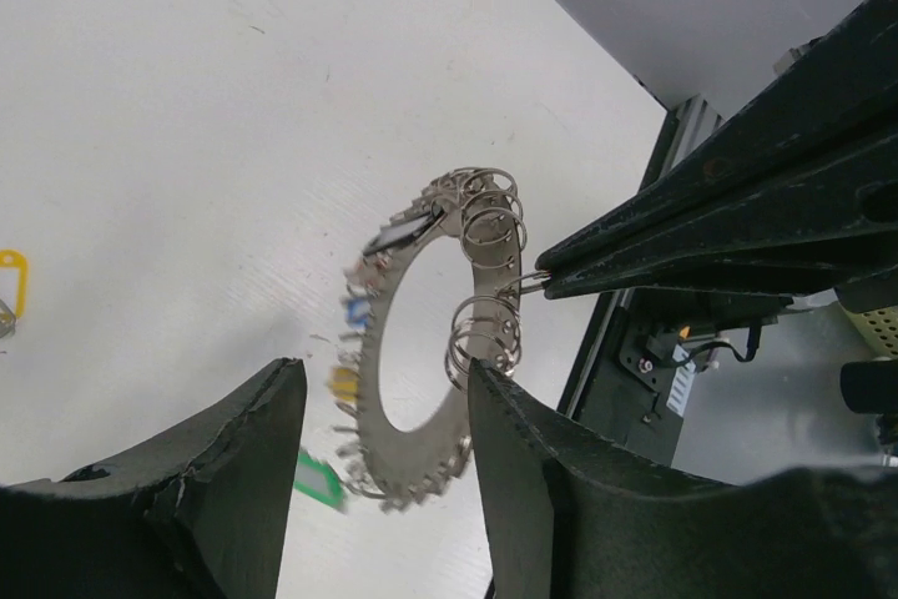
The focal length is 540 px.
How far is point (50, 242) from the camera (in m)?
0.363
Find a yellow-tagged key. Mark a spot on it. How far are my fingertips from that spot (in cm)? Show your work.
Where the fingertips would meet: pixel (384, 371), depth: about 14.9 cm
Yellow-tagged key: pixel (6, 267), depth: about 35.0 cm
Ahead = object depth - fingertip depth = 35.0 - 14.9 = 20.1 cm
Right of the fingertips: about -24.9 cm
Down from the fingertips: about -4.2 cm
Distance = sqrt(ahead^2 + right^2 + down^2) = sqrt(20.1^2 + (-24.9)^2 + (-4.2)^2) = 32.3 cm
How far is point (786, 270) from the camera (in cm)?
15.3
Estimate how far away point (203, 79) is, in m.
0.429
